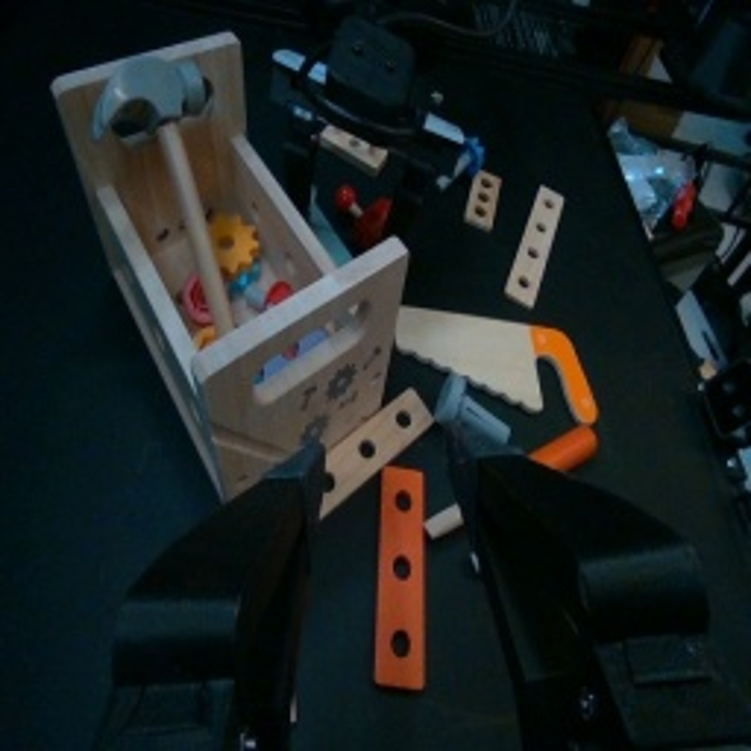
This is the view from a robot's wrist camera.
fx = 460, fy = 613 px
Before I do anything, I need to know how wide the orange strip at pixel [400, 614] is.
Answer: 2.9 cm.
